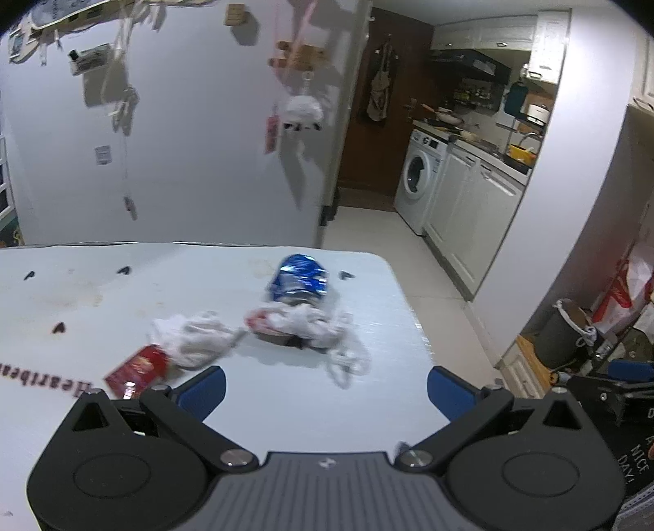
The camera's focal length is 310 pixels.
Q1. What's the crushed blue can's width?
A1. 81mm

Q2. What is the depth value of the crushed blue can?
A2. 452mm

Q3. What's the length of the vector from the red shiny packet at <144, 369> to the crushed blue can at <301, 281>?
A3. 255mm

